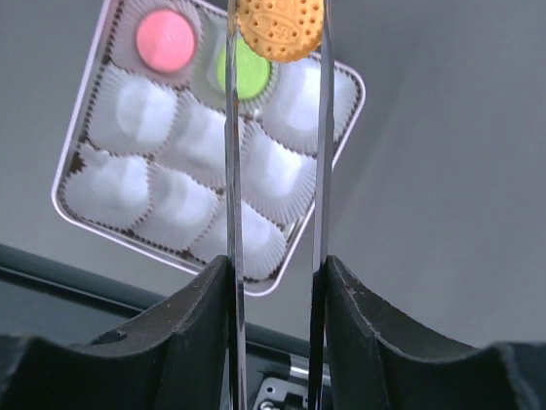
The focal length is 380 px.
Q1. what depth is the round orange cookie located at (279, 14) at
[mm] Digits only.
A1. 185

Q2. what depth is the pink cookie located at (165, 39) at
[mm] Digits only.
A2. 295

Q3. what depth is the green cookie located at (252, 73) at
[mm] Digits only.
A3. 285

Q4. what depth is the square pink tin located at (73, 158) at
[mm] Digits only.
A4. 290

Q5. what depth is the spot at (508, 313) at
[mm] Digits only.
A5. 355

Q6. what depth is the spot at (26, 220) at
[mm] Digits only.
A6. 351

